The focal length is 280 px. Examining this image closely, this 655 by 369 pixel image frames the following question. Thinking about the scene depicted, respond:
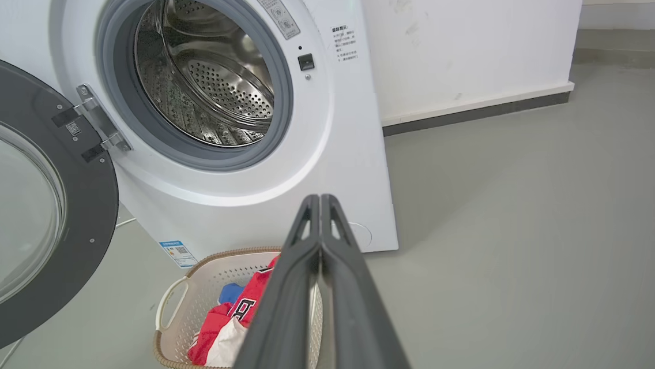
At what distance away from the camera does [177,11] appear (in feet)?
2.419

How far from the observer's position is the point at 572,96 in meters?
1.050

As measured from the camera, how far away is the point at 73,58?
0.459 metres

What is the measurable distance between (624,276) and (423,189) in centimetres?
46.2

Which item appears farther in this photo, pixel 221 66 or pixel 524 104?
pixel 524 104

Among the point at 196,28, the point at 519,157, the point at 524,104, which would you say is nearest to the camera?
the point at 196,28

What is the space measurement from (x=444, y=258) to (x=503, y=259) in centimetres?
12.0

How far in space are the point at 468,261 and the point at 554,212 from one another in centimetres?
25.7

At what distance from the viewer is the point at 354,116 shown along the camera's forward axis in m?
0.471

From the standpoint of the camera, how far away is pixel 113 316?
0.754 metres

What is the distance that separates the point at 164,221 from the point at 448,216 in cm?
71.9

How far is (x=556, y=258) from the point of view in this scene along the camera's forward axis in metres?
0.599

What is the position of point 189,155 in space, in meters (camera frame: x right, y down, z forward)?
(-0.287, -0.062, 0.577)

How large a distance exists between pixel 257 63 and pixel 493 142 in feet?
2.585

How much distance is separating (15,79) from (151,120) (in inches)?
8.14

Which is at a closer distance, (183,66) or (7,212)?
(7,212)

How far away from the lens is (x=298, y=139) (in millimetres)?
525

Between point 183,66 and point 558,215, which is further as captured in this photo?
point 183,66

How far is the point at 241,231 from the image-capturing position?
66.9 cm

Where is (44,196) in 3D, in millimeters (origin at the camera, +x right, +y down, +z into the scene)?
(-470, 19, 435)

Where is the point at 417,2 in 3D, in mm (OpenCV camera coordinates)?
(271, -555, 867)

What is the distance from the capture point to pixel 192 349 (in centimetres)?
51.7

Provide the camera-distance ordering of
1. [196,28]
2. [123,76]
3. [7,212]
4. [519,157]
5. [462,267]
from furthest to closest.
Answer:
[519,157], [196,28], [462,267], [123,76], [7,212]
